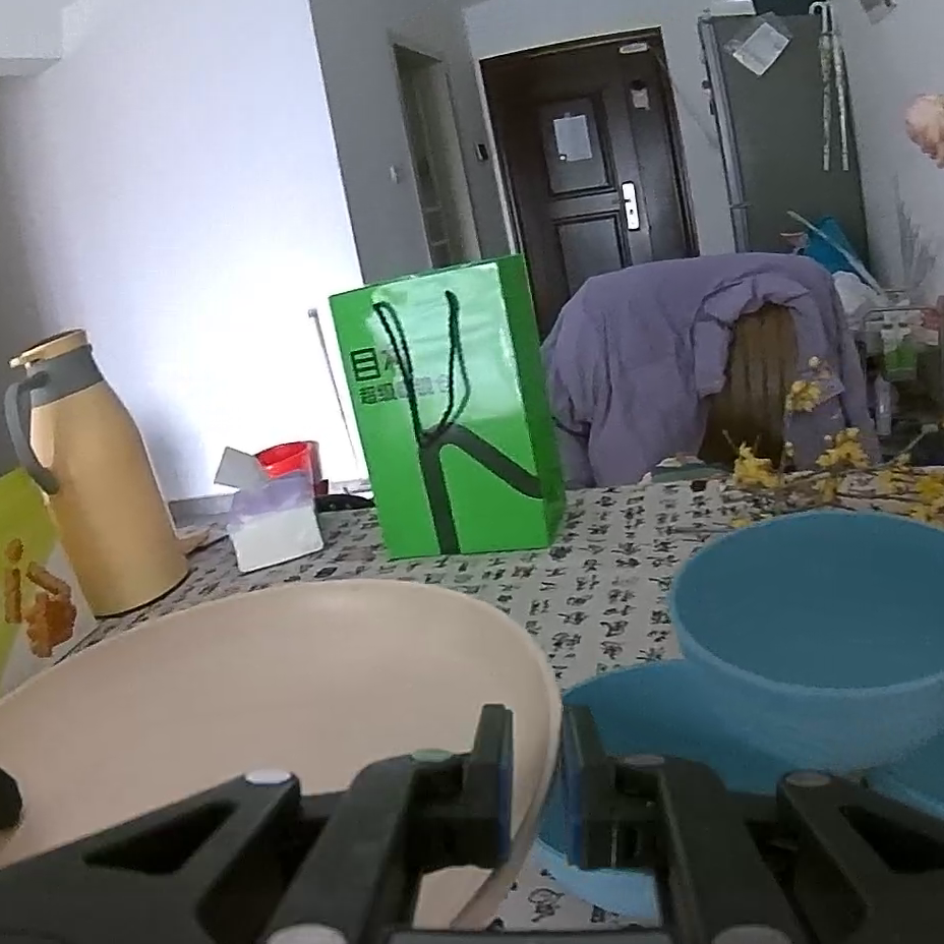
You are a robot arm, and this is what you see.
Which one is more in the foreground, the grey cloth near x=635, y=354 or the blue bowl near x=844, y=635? Between the grey cloth near x=635, y=354 and the blue bowl near x=844, y=635, the one that comes first in depth is the blue bowl.
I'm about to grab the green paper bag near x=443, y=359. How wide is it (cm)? The green paper bag near x=443, y=359 is roughly 19.1 centimetres across.
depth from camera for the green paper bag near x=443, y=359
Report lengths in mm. The depth of the green paper bag near x=443, y=359 is 707 millimetres.
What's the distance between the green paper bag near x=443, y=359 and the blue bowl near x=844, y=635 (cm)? distance from the green paper bag near x=443, y=359 to the blue bowl near x=844, y=635 is roughly 47.6 centimetres
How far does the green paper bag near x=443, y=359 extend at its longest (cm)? The maximum extent of the green paper bag near x=443, y=359 is roughly 28.8 centimetres.
